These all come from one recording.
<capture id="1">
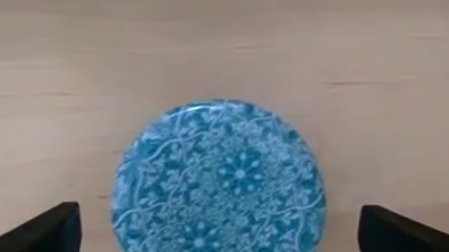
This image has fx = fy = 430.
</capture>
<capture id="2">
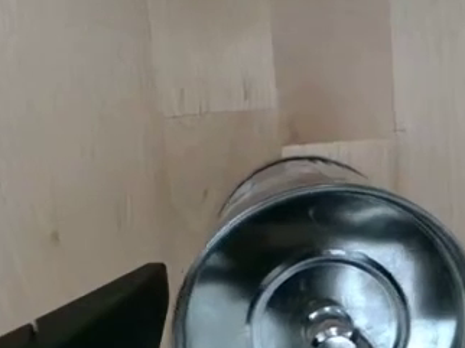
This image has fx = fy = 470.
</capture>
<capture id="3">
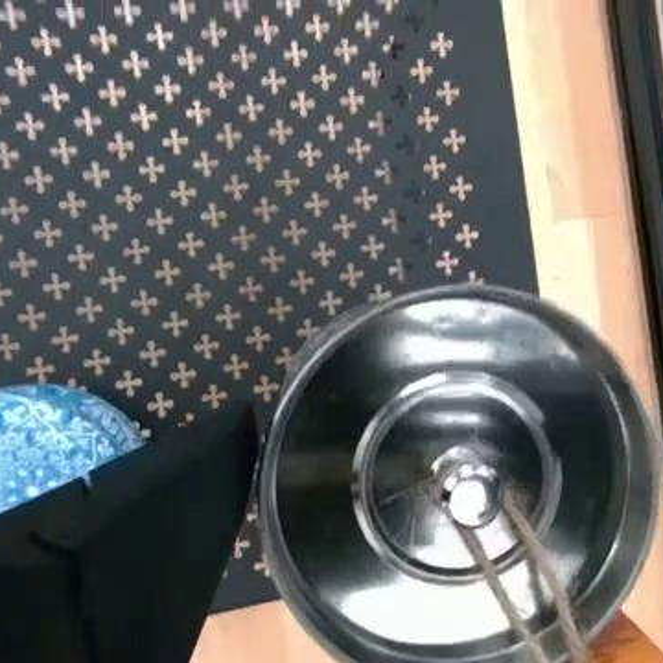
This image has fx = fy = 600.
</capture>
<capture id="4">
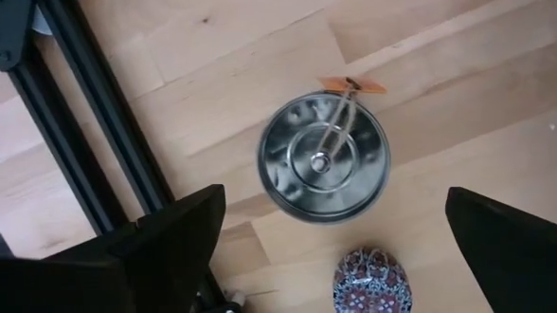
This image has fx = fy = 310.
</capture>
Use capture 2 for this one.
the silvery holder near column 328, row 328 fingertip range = 0.9 cm
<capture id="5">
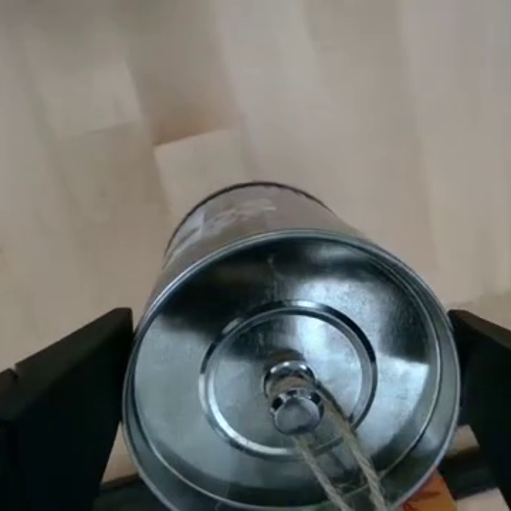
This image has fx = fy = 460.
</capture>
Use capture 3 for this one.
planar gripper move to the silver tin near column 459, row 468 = left: 0.4 cm, down: 0.4 cm
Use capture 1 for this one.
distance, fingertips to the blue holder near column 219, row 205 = 1.3 cm
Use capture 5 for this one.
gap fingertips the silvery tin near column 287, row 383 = 1.8 cm
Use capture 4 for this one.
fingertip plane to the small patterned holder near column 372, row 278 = 9.2 cm
